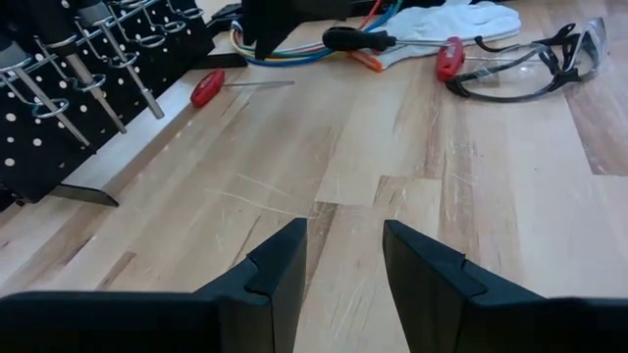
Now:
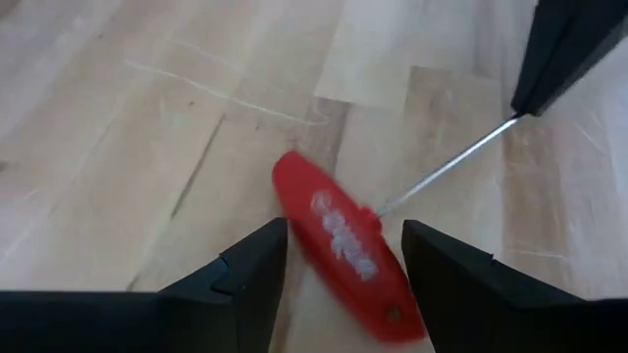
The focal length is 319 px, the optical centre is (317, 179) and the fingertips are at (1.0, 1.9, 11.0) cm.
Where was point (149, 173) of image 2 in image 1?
[212, 254]
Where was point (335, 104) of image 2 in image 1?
[327, 205]
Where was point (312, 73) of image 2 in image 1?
[314, 186]
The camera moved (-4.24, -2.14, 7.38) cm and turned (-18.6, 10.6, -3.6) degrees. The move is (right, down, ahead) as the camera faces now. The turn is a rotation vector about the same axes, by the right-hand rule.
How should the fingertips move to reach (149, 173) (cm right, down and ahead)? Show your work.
Match in image 1: (212, 254)
Lens distortion: small, but there's too little parallax to triangulate reliably
Depth by eye ≈ 13.7 cm
Right of the camera = (x - centre x) × depth / focal length = (149 - 317) × 13.7 / 319 = -7.2 cm
Down from the camera = (y - centre y) × depth / focal length = (173 - 179) × 13.7 / 319 = -0.3 cm
Offset = (right, down, depth) - fingertips = (-7.2, -0.3, 13.7) - (1.0, 1.9, 11.0) = (-8.2, -2.2, 2.7) cm
Is that point where the fingertips would close? no
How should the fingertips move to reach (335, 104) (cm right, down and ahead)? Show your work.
Match in image 1: (327, 205)
Lens distortion: small
Without the rotation = (327, 205) rotated by (18.6, -10.6, 3.6) degrees = (268, 98)
Disparity in x = 268 - 335 = -67 px
Pixels from centre = 268 - 317 = -49 px
Depth = (focal length × move right - pixels from centre × move ahead) / disparity = (319 × (-4.24) - (-49) × 7.38) / (-67) = (-1352.56 - (-361.62)) / (-67) = -990.94 / (-67) = 14.8 cm
Right of the camera = (x - centre x) × depth / focal length = (335 - 317) × 14.8 / 319 = 0.8 cm
Down from the camera = (y - centre y) × depth / focal length = (104 - 179) × 14.8 / 319 = -3.5 cm
Offset = (right, down, depth) - fingertips = (0.8, -3.5, 14.8) - (1.0, 1.9, 11.0) = (-0.2, -5.4, 3.8) cm
Is that point where the fingertips would close? no
